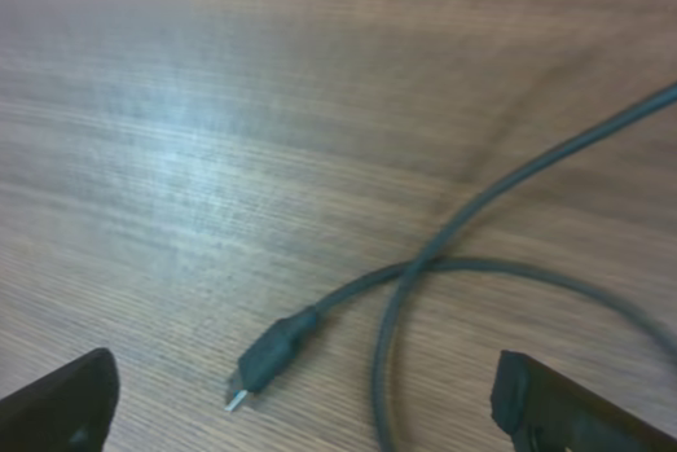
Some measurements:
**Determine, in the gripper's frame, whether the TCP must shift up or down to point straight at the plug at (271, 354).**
down

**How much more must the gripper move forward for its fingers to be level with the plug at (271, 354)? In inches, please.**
1.8

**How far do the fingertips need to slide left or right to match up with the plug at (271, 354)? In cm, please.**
left by 1.5

